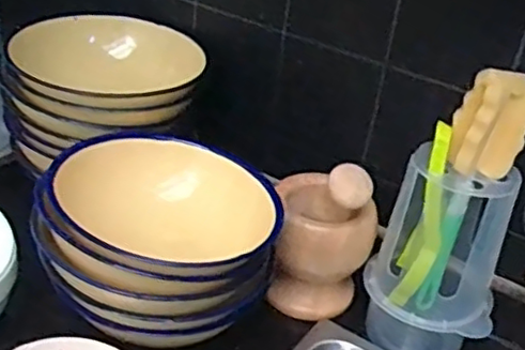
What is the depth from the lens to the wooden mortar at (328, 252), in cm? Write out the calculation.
Edge pixels: (338, 164), (324, 320)
Real span across the view ≈ 14.6 cm
Span in pixels = √((338 - 324)² + (320 - 164)²) = 157 px
Focal length ≈ 690 px
Depth = focal length · real span / span in pixels = 690 · 14.6 / 157 = 64.2 cm
